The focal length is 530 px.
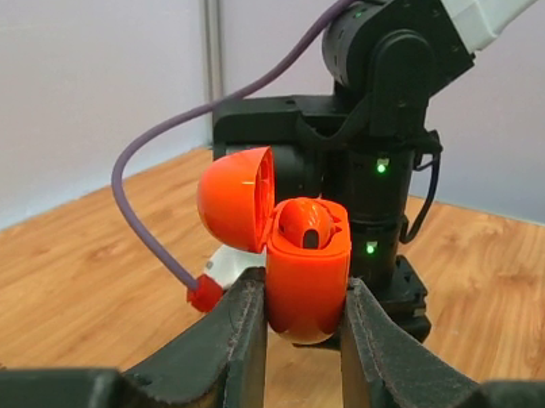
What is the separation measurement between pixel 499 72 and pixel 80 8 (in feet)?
1.97

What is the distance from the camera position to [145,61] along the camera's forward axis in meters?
0.88

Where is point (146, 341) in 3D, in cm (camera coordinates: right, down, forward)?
(-11.6, 12.7, 49.3)

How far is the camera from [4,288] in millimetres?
576

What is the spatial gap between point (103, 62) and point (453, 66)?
646 mm

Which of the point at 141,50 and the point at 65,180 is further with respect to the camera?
the point at 141,50

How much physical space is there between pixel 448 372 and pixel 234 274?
0.28m

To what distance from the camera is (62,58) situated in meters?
0.75

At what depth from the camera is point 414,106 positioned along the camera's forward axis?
28.4 centimetres

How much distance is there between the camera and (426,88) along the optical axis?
281mm

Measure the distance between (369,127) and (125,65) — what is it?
0.65 metres

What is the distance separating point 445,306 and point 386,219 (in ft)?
0.83

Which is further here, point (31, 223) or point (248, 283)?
point (31, 223)

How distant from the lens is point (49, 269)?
610mm

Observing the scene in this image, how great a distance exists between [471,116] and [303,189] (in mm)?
572

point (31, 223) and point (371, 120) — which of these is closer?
point (371, 120)

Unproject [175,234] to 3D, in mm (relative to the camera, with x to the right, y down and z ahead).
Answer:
(-123, 39, 684)

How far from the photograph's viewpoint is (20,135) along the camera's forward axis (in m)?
0.72

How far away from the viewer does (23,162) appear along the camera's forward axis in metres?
0.74

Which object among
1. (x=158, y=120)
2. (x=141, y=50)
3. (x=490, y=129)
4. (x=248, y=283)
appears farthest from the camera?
(x=158, y=120)

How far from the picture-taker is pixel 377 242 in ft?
1.10

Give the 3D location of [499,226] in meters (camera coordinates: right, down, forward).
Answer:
(0.309, 0.030, 0.698)

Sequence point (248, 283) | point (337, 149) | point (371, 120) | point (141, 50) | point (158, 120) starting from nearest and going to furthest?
point (248, 283), point (371, 120), point (337, 149), point (141, 50), point (158, 120)
